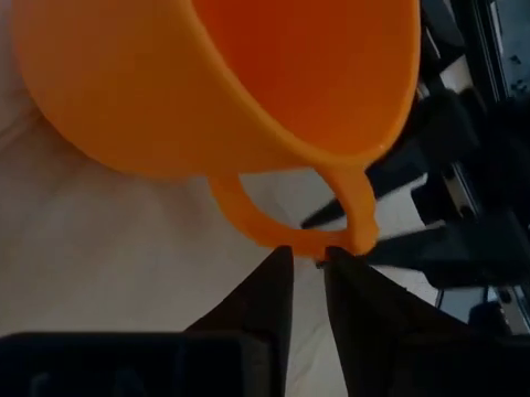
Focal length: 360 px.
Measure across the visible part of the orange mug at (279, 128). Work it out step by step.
True span: about 10.2 cm
Opposite edges: (56, 128), (401, 128)
Apparent span = 401 - 56 = 345 px
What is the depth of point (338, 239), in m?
0.116
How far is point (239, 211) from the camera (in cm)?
14.0
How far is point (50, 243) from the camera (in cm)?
11.5
